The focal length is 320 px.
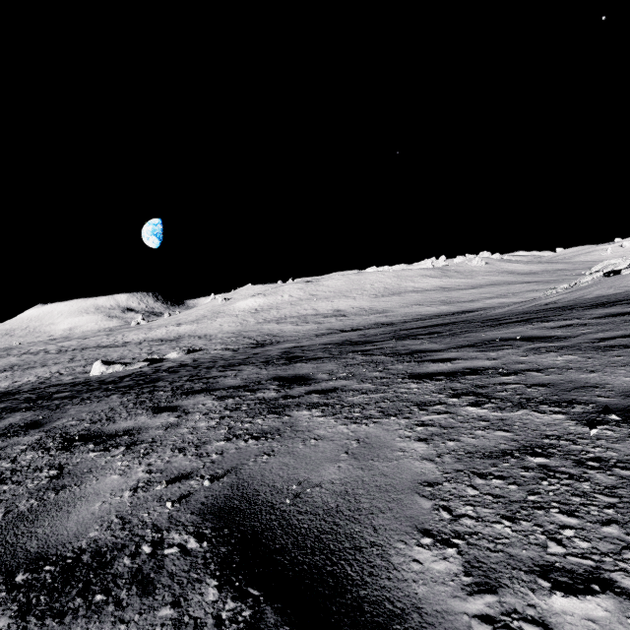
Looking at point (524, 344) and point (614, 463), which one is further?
point (524, 344)

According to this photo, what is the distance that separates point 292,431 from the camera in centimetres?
266

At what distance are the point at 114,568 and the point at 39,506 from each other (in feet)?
3.89

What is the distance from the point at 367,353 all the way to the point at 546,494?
5729 millimetres

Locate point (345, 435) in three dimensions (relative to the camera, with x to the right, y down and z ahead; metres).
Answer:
(0.23, 0.91, 2.38)

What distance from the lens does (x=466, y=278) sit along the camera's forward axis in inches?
2921

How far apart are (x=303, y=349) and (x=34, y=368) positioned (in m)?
43.2

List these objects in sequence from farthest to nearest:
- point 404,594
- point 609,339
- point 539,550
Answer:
point 609,339, point 539,550, point 404,594

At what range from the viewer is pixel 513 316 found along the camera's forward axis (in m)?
9.76

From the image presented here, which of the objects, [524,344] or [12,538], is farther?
[524,344]

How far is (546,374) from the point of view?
10.2ft

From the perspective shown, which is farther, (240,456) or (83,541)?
(240,456)

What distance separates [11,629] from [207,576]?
663mm

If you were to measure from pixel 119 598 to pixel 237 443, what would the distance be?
145 cm

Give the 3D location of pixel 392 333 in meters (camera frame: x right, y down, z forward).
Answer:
(3.26, 0.77, 13.30)

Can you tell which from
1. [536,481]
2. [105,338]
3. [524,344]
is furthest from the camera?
[105,338]

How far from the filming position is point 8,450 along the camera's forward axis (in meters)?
3.65

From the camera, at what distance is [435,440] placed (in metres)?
2.03

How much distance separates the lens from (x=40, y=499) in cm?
213

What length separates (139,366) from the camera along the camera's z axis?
2552 centimetres

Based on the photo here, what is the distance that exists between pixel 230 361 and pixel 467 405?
10952mm

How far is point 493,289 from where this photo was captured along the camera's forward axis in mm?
51688

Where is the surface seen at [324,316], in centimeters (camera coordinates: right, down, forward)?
(154, 24, 5184)
